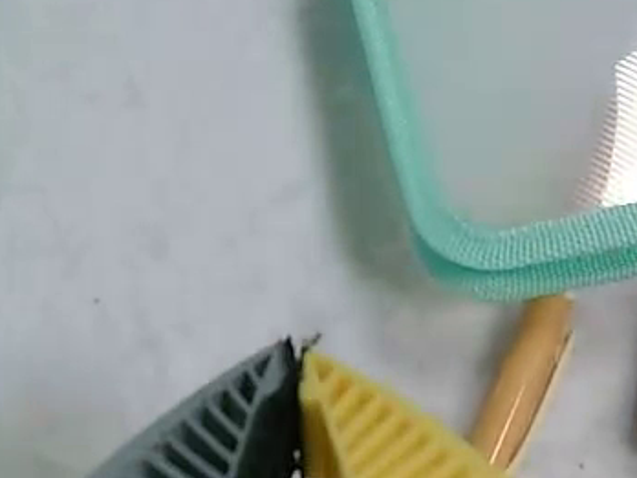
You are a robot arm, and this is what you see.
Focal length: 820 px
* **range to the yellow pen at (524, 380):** 20.4 centimetres
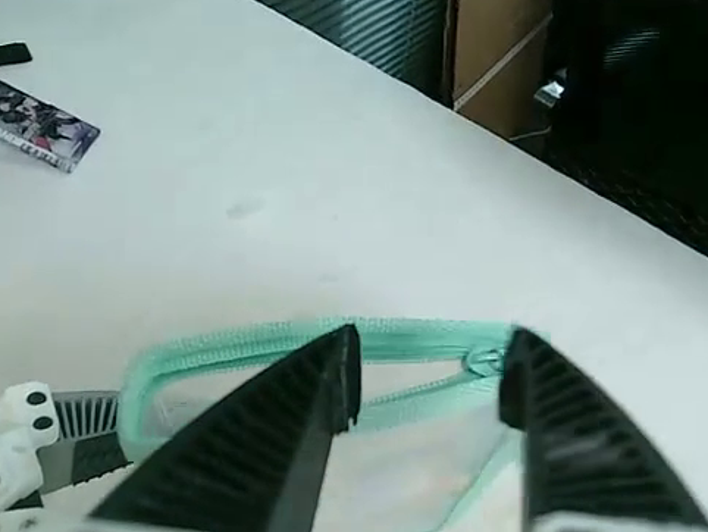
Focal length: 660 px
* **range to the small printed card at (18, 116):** 51.2 centimetres
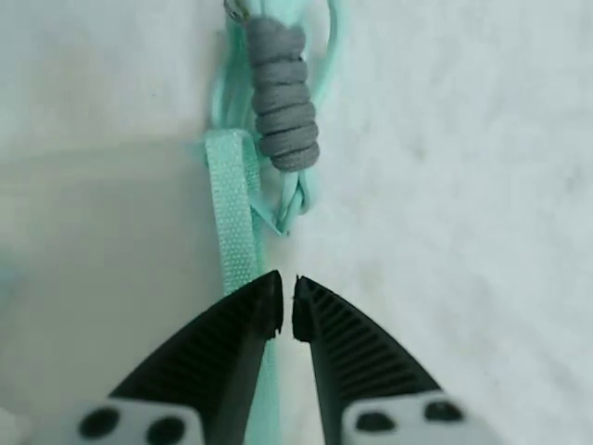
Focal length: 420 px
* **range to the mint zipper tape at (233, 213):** 13.8 centimetres
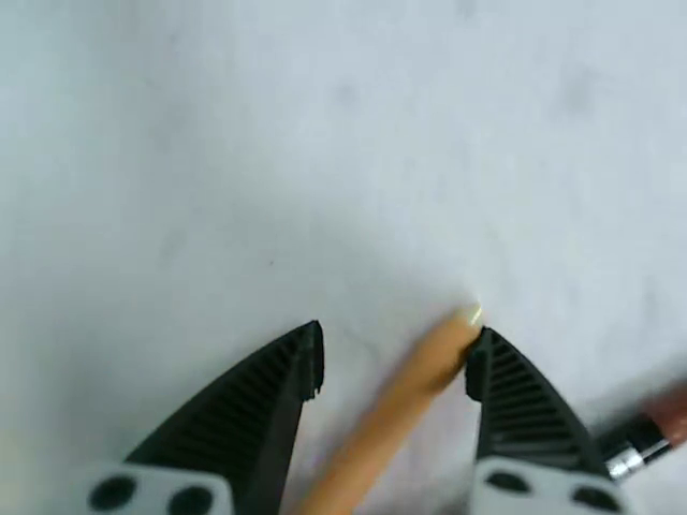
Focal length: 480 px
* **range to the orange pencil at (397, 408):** 14.4 centimetres
